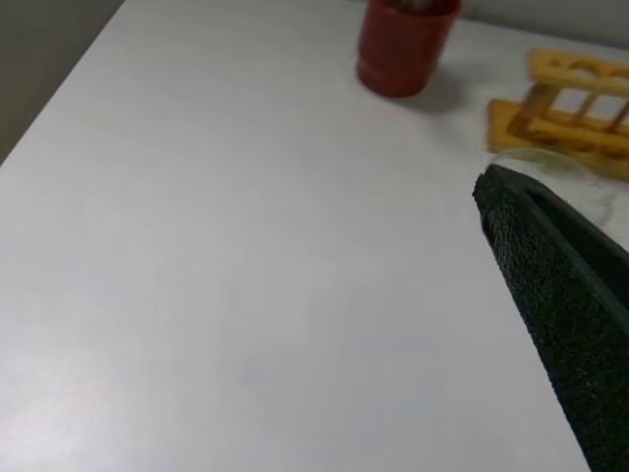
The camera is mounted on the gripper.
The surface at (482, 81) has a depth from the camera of 64.9 centimetres.
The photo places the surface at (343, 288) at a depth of 45.9 centimetres.
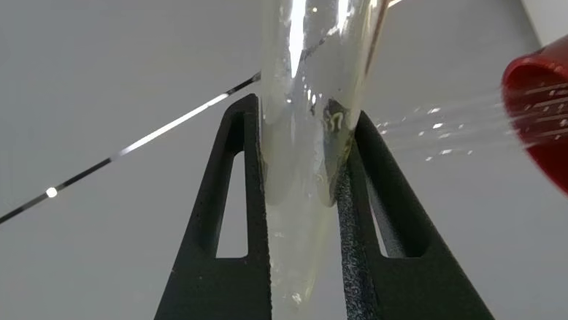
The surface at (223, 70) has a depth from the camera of 34.3 centimetres.
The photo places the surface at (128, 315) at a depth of 37.6 centimetres.
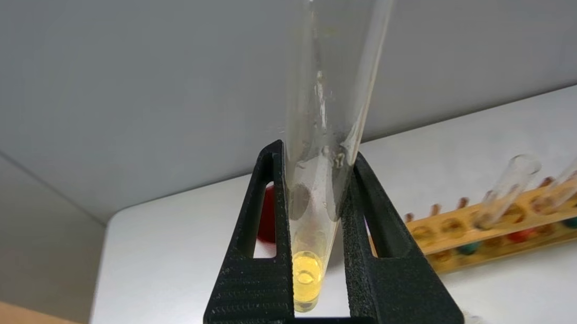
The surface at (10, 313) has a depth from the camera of 145.5 centimetres.
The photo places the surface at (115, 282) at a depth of 49.5 centimetres.
